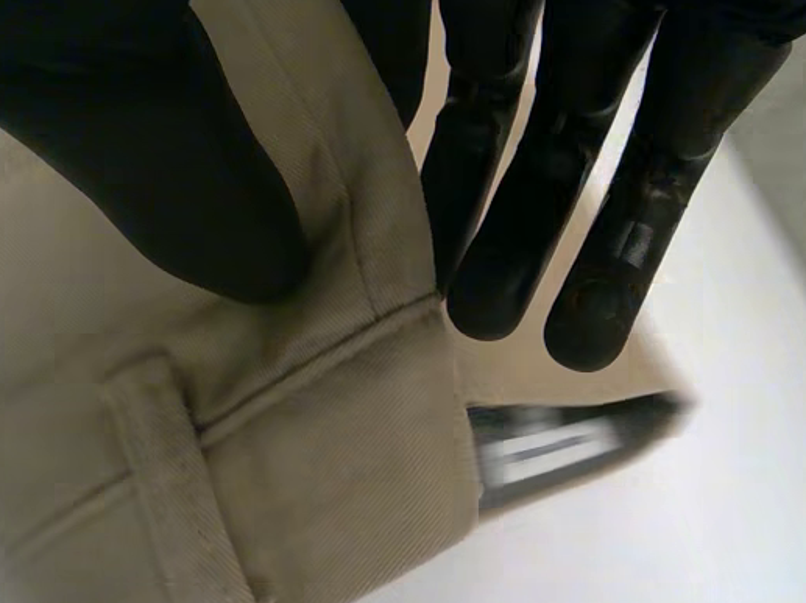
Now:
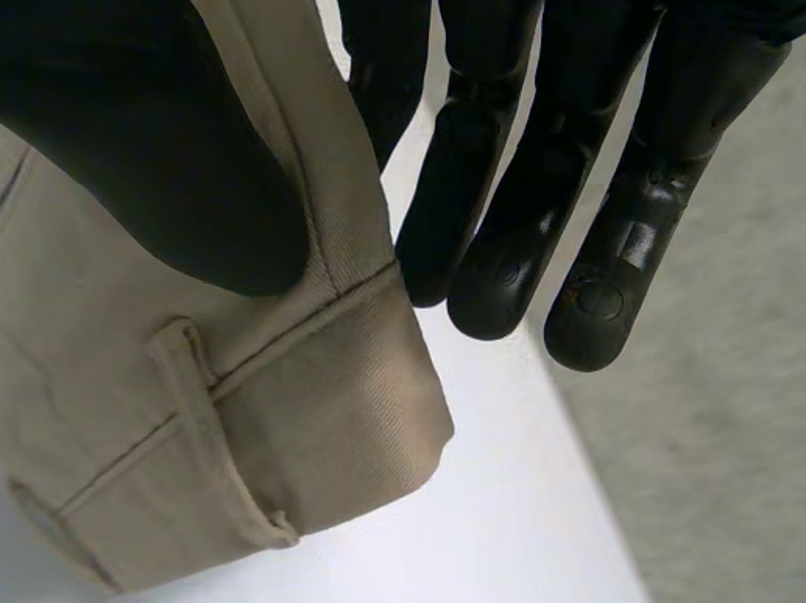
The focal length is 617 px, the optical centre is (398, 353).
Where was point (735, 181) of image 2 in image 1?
out of view
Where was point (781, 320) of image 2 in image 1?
out of view
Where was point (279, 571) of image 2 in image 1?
out of view
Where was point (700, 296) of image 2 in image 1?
out of view
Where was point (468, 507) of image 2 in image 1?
[785, 536]
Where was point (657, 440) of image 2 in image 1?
out of view
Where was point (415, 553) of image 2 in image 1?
out of view
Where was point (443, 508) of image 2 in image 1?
[757, 541]
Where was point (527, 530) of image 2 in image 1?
out of view
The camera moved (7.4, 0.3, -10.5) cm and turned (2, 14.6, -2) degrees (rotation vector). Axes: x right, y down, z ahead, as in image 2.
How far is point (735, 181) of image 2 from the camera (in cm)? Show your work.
In image 1: out of view, so can't triangulate
Depth by eye ≈ 64.3 cm
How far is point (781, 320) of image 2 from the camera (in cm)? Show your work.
In image 1: out of view, so can't triangulate
Depth by eye ≈ 63.5 cm
